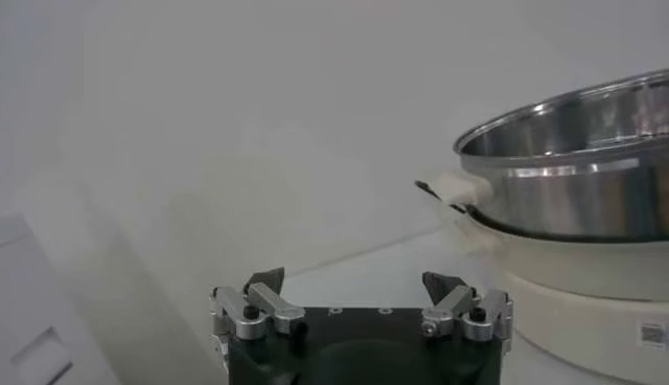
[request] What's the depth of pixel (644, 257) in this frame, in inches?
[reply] About 9 inches from the camera.
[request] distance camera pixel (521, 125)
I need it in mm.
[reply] It's about 454 millimeters away.
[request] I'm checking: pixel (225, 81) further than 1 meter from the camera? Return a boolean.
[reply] false
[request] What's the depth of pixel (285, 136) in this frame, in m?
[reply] Roughly 0.63 meters.
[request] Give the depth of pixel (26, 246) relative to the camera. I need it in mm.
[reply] 544 millimeters.
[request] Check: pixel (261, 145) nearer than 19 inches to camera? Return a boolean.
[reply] false
